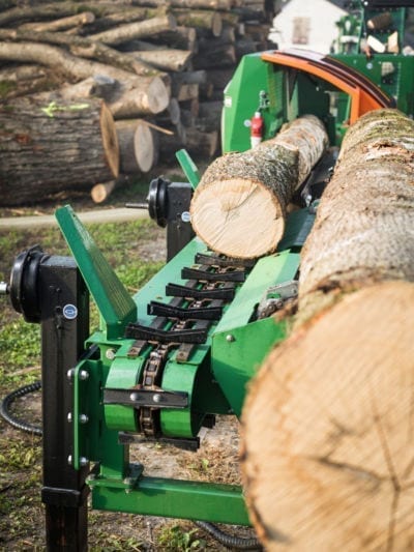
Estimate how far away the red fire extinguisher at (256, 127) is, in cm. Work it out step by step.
Opposite edges: (256, 111), (256, 146)
Actual span ≈ 25.9 cm
Span in pixels = 146 - 111 = 35 px
Focal length ≈ 850 px
Depth = focal length · actual span / span in pixels = 850 · 25.9 / 35 = 629.0 cm
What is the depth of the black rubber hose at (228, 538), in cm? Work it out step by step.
Opposite edges: (195, 523), (261, 547)
Actual span ≈ 31.2 cm
Span in pixels = √((261 - 195)² + (547 - 523)²) = 70 px
Depth = focal length · actual span / span in pixels = 850 · 31.2 / 70 = 378.9 cm
